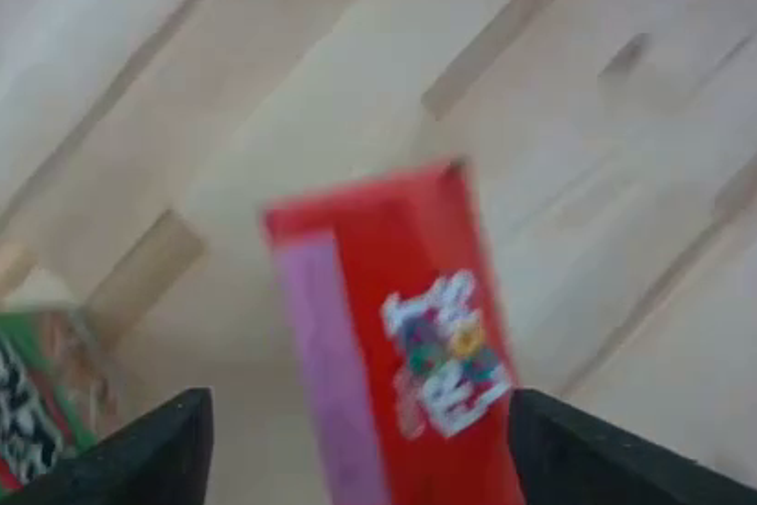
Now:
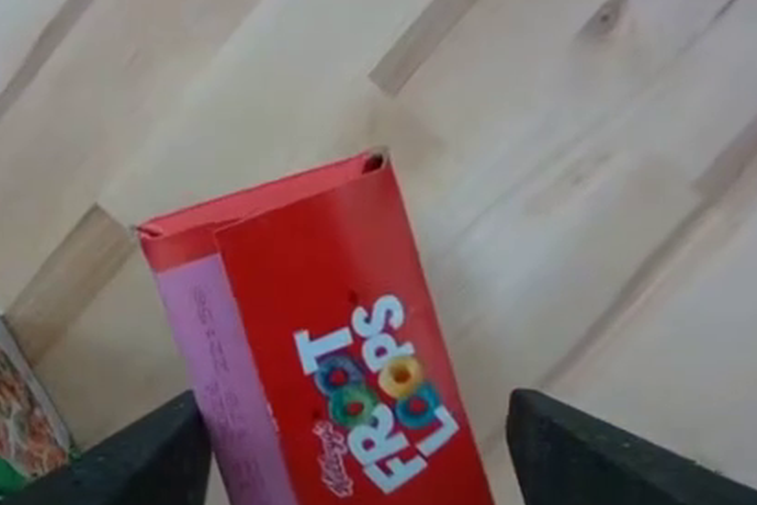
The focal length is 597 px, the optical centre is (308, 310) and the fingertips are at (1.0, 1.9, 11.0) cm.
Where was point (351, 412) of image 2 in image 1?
[426, 366]
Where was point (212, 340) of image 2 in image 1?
[316, 304]
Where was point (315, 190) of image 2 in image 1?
[405, 178]
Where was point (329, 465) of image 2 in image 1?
[405, 410]
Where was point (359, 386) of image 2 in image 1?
[434, 344]
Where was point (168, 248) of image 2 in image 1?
[289, 226]
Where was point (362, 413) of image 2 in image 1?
[435, 367]
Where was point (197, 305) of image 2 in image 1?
[306, 274]
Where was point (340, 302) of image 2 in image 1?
[422, 277]
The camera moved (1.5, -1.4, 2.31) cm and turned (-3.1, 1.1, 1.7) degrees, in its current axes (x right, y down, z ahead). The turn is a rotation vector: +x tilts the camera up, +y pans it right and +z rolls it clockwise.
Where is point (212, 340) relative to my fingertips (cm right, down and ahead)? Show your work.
In image 1: (316, 304)
Lens distortion: small
Without the rotation = (316, 304) rotated by (3.1, -1.1, -1.7) degrees = (304, 272)
Shift in x = 304 - 212 = 92 px
Pixels from centre = 304 - 308 = -4 px
Depth = (focal length * move right - pixels from centre * move ahead) / shift = (597 * 1.5 - (-4) * 2.31) / 92 = (895.5 - (-9.24)) / 92 = 904.74 / 92 = 9.8 cm
Right of the camera = (x - centre x) * depth / focal length = (212 - 308) * 9.8 / 597 = -1.6 cm
Down from the camera = (y - centre y) * depth / focal length = (340 - 310) * 9.8 / 597 = 0.5 cm
Offset = (right, down, depth) - fingertips = (-1.6, 0.5, 9.8) - (1.0, 1.9, 11.0) = (-2.6, -1.4, -1.2) cm
Is that point where the fingertips would close? maybe
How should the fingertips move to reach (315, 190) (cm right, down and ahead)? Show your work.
In image 1: (405, 178)
Lens distortion: small
Without the rotation = (405, 178) rotated by (3.1, -1.1, -1.7) degrees = (390, 141)
Shift in x = 390 - 315 = 75 px
Pixels from centre = 390 - 308 = 82 px
Depth = (focal length * move right - pixels from centre * move ahead) / shift = (597 * 1.5 - 82 * 2.31) / 75 = (895.5 - 189.42) / 75 = 706.08 / 75 = 9.4 cm
Right of the camera = (x - centre x) * depth / focal length = (315 - 308) * 9.4 / 597 = 0.1 cm
Down from the camera = (y - centre y) * depth / focal length = (190 - 310) * 9.4 / 597 = -1.9 cm
Offset = (right, down, depth) - fingertips = (0.1, -1.9, 9.4) - (1.0, 1.9, 11.0) = (-0.9, -3.8, -1.6) cm
Is that point where the fingertips would close? no
